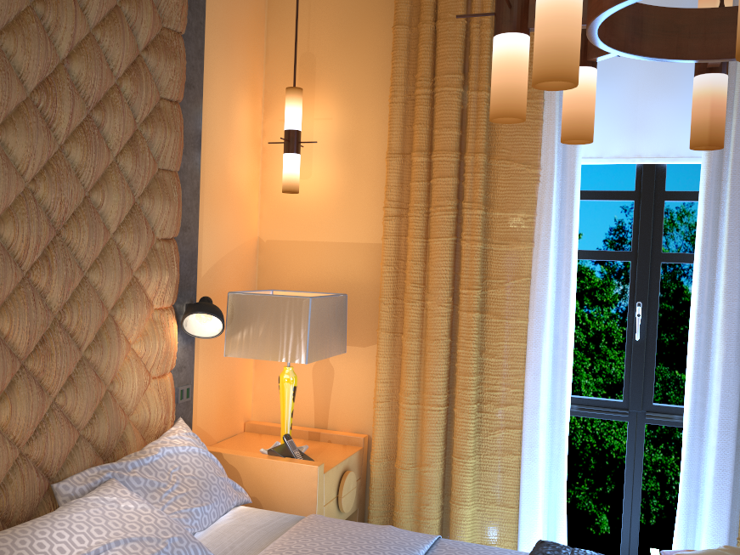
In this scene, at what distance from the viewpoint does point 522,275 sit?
3544mm

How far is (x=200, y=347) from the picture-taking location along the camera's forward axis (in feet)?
11.9

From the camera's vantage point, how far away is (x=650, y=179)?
12.2ft

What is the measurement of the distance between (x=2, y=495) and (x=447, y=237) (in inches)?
84.9

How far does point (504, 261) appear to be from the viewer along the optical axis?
11.7ft

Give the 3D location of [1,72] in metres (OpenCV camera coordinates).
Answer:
(-1.13, -0.62, 2.28)

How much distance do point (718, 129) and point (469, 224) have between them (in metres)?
1.56

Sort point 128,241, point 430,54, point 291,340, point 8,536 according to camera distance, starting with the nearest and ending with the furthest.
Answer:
point 8,536 → point 128,241 → point 291,340 → point 430,54

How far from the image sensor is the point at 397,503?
3680mm

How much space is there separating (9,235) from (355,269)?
194 centimetres

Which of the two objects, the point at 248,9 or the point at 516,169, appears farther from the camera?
the point at 248,9

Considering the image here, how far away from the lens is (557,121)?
11.5ft

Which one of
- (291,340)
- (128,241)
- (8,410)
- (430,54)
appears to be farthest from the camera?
(430,54)

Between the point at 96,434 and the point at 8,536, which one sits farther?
the point at 96,434

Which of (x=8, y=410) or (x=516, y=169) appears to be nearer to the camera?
(x=8, y=410)

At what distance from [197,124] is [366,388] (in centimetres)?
159

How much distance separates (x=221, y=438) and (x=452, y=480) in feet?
3.93

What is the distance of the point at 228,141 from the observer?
380 cm

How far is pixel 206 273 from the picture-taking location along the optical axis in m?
3.65

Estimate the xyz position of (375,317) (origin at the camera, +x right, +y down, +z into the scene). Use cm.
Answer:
(3, 21, 394)

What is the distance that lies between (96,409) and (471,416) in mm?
1695

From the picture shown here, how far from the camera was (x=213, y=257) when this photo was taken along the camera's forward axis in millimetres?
3710

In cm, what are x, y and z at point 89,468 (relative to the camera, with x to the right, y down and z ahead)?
(-103, 70, 272)
